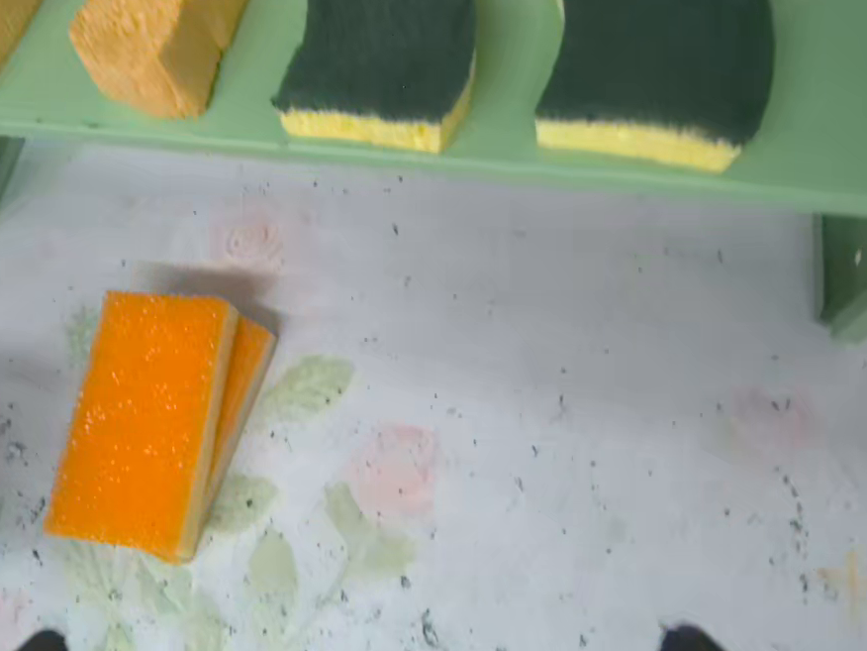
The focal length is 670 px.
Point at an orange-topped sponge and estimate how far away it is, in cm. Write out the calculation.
Location: (136, 471)
Endpoints: (79, 402), (215, 435)
Apparent span = √((215 − 79)² + (435 − 402)²) = 140 px
Real span ≈ 7.1 cm
Distance = focal length × real span ÷ apparent span = 670 × 7.1 ÷ 140 = 34.0 cm
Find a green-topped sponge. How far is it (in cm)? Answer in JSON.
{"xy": [663, 66], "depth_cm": 21.1}
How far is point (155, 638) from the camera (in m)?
0.325
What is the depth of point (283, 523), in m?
0.333
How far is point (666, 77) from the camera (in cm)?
21.0
